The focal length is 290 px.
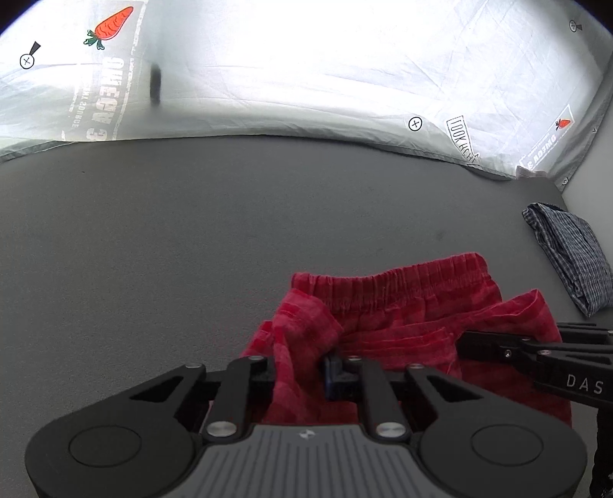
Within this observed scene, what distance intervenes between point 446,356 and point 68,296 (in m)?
0.25

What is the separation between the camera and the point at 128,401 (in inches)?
2.44

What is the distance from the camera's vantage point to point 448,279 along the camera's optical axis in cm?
17.0

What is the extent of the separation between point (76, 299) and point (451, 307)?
0.821 feet

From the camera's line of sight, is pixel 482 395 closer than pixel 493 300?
Yes

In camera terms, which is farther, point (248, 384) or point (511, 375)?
point (511, 375)

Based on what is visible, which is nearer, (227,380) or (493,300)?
(227,380)

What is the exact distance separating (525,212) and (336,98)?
409mm

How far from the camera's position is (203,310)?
0.17 meters

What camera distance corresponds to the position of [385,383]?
0.08 meters

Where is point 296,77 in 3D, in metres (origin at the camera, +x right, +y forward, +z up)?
(-0.011, 0.293, 0.252)

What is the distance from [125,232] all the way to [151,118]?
0.18 metres

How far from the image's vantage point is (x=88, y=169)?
9.15 inches

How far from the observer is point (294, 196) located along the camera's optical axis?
268mm

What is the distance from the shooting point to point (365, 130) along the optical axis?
0.38m

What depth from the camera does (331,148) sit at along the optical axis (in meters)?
0.35

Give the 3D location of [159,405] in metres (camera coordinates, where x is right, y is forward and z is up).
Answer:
(-0.039, 0.063, -0.034)

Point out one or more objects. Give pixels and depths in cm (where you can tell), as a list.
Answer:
- grey table (191, 236): 20.9 cm
- white printed sheet (306, 68): 28.2 cm
- folded blue-grey plaid garment (571, 256)
